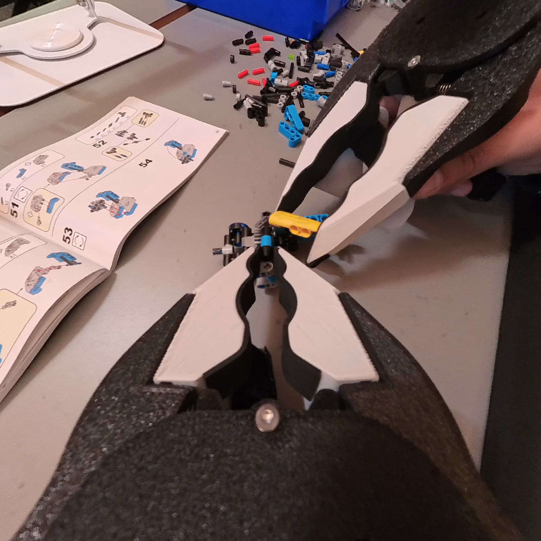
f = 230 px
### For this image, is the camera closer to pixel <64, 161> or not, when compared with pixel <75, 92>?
yes

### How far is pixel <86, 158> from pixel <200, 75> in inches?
7.1 in

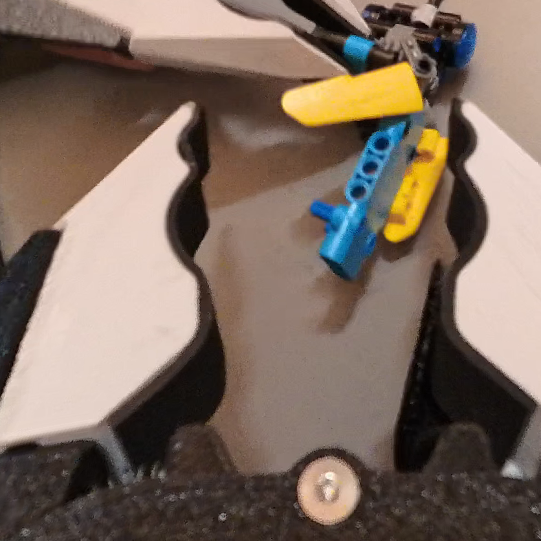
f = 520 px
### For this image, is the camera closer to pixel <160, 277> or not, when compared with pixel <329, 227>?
yes

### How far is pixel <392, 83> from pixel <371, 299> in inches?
3.0 in

